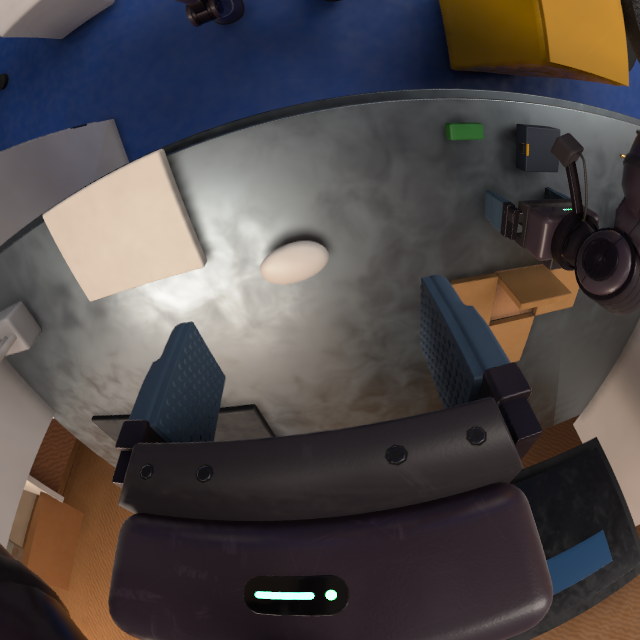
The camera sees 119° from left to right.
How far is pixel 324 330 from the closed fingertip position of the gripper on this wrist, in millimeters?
339

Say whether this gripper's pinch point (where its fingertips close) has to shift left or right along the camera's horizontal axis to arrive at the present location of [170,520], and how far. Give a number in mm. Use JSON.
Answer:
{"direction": "left", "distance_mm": 30}

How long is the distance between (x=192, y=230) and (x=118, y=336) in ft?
0.873

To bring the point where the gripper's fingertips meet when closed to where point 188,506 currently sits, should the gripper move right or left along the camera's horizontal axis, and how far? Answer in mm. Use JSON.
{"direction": "left", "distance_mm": 25}

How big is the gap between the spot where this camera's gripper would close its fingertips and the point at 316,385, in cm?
43.9

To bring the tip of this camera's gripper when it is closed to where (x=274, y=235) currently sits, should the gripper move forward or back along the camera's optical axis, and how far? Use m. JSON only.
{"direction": "forward", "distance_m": 0.235}

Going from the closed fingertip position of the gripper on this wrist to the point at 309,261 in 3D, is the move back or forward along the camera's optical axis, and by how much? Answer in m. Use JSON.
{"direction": "forward", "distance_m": 0.233}

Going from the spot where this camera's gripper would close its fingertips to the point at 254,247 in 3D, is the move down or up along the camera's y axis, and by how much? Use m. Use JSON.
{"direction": "up", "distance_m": 0.097}

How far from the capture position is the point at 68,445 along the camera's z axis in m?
1.463

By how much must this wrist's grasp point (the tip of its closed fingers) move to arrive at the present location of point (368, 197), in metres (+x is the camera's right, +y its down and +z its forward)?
(0.061, -0.150, 0.209)

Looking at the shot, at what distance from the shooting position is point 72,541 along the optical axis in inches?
44.90

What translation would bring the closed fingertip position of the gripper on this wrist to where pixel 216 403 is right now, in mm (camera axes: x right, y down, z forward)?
(-43, 32, -2)

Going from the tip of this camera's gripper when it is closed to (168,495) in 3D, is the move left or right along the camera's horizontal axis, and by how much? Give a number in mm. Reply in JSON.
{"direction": "left", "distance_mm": 32}

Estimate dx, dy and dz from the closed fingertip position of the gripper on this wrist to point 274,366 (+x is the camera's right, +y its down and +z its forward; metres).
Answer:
(-0.074, 0.074, 0.386)

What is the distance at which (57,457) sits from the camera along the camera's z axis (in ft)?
4.377

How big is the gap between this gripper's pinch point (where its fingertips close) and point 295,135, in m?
0.260

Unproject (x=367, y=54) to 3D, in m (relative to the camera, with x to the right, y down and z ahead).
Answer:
(0.158, -0.885, 0.747)

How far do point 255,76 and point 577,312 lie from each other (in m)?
1.133

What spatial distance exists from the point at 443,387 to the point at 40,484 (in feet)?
7.205

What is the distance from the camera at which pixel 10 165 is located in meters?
0.395
